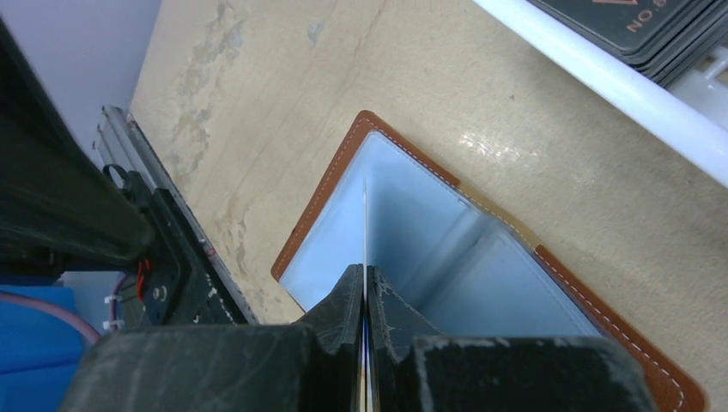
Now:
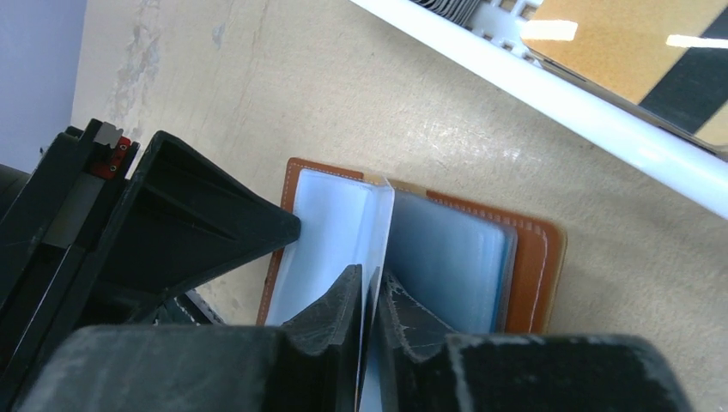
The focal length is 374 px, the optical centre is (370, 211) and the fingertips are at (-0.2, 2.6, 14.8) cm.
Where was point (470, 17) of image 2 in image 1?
[670, 80]
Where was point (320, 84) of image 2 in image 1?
[435, 115]
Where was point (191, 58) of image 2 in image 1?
[278, 50]
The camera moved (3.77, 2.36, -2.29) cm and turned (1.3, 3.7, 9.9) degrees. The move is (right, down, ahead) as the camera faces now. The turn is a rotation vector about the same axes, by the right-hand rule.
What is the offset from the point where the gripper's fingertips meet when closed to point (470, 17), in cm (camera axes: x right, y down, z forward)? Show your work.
Match in image 1: (670, 80)
Lens distortion: small
Without the rotation = (670, 80) rotated by (-1.3, -3.7, -9.9) degrees = (606, 50)
Shift in x = 606 - 470 = 136 px
Pixels from centre = 606 - 370 = 236 px
Depth = (focal length · move right - pixels from centre · move ahead) / shift = (374 · 3.77 - 236 · (-2.29)) / 136 = (1409.98 - (-540.44)) / 136 = 1950.42 / 136 = 14.3 cm
Right of the camera = (x - centre x) · depth / focal length = (470 - 370) · 14.3 / 374 = 3.8 cm
Down from the camera = (y - centre y) · depth / focal length = (17 - 211) · 14.3 / 374 = -7.4 cm
Offset = (right, down, depth) - fingertips = (3.8, -7.4, 14.3) - (-0.2, 2.6, 14.8) = (4.0, -10.0, -0.5) cm
Between the fingers? no
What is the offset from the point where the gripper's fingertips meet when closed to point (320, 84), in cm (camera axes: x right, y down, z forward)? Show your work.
Match in image 1: (435, 115)
Lens distortion: small
Without the rotation = (435, 115) rotated by (-1.3, -3.7, -9.9) degrees = (394, 117)
Shift in x = 394 - 320 = 74 px
Pixels from centre = 394 - 370 = 24 px
Depth = (focal length · move right - pixels from centre · move ahead) / shift = (374 · 3.77 - 24 · (-2.29)) / 74 = (1409.98 - (-54.96)) / 74 = 1464.94 / 74 = 19.8 cm
Right of the camera = (x - centre x) · depth / focal length = (320 - 370) · 19.8 / 374 = -2.6 cm
Down from the camera = (y - centre y) · depth / focal length = (84 - 211) · 19.8 / 374 = -6.7 cm
Offset = (right, down, depth) - fingertips = (-2.6, -6.7, 19.8) - (-0.2, 2.6, 14.8) = (-2.4, -9.3, 5.0) cm
Between the fingers? no
